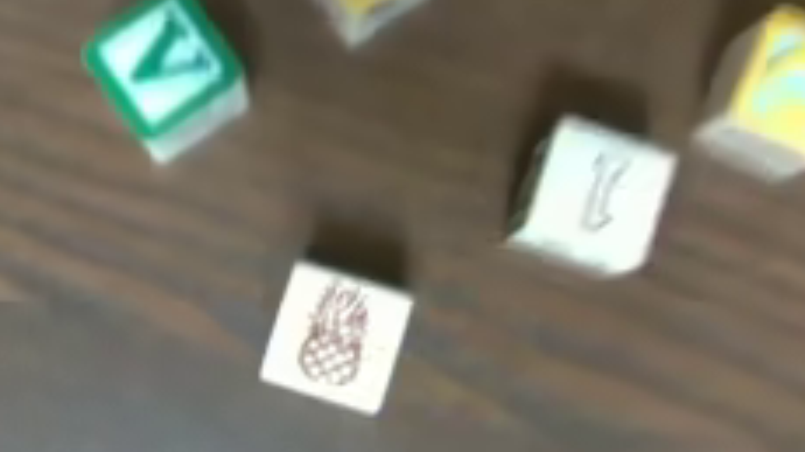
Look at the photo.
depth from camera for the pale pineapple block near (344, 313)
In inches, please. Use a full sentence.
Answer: The distance from the camera to the pale pineapple block near (344, 313) is 10.9 in.
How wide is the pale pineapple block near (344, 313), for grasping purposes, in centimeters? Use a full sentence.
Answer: For the pale pineapple block near (344, 313), the width is 3.0 cm.
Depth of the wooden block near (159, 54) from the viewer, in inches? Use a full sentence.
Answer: Measured from the camera, the wooden block near (159, 54) is 11.1 in away.
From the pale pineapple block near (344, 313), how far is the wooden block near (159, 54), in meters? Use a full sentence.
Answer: The estimated distance from the wooden block near (159, 54) to the pale pineapple block near (344, 313) is 0.078 m.
